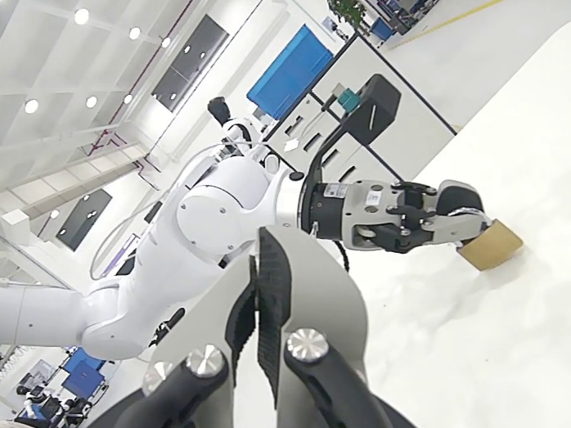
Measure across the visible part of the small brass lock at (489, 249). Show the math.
True size ≈ 4.3 cm
Opposite edges: (472, 265), (511, 231)
Size in pixels = √((511 − 472)² + (265 − 231)²) = 52 px
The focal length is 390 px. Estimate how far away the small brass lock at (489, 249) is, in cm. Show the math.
Depth = focal length × true size ÷ size in pixels = 390 × 4.3 ÷ 52 = 32.2 cm
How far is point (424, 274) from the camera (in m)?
0.44
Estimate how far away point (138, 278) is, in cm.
48.8
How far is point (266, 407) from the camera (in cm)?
56.3
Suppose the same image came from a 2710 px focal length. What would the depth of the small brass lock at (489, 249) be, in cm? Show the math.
Depth = focal length × true size ÷ size in pixels = 2710 × 4.3 ÷ 52 = 224.1 cm
